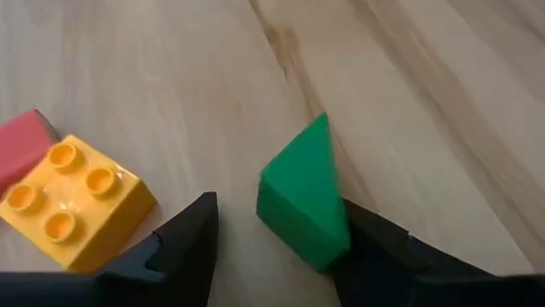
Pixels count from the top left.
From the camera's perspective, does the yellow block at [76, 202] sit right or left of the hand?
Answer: Left.
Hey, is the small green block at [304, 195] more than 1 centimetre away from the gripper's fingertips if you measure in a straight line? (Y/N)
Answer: Y.
